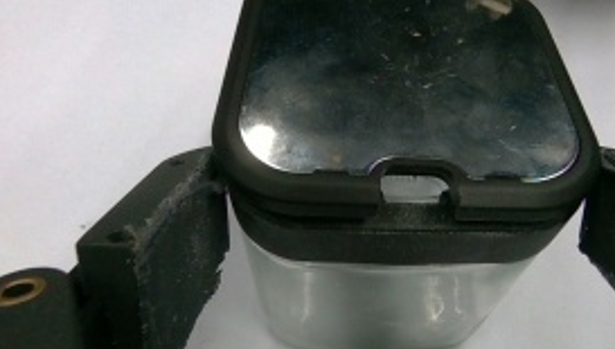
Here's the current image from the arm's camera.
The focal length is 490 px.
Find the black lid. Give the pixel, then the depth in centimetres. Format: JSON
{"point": [404, 95], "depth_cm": 8.3}
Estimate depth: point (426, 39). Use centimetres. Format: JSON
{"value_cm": 9.1}
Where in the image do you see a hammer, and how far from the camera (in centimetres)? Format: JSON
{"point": null, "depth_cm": null}
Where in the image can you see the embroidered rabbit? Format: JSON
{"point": null}
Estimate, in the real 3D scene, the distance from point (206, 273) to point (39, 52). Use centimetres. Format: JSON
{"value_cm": 19.5}
